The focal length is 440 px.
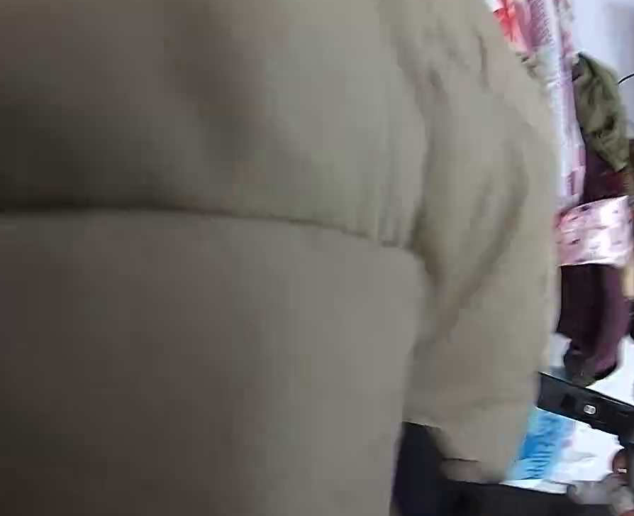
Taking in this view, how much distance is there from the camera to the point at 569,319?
779 mm

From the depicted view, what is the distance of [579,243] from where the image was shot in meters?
0.774

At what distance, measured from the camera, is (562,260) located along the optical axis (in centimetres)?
79.3

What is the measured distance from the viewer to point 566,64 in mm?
817

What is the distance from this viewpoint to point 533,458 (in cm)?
99.4

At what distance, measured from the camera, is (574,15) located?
93.5 centimetres

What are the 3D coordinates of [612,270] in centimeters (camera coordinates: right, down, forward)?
(62.3, 2.0, 76.4)

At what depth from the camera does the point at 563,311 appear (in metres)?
0.790

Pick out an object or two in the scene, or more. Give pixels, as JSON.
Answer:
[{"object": "jacket", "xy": [102, 213]}]

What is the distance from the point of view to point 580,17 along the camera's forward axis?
0.986 meters
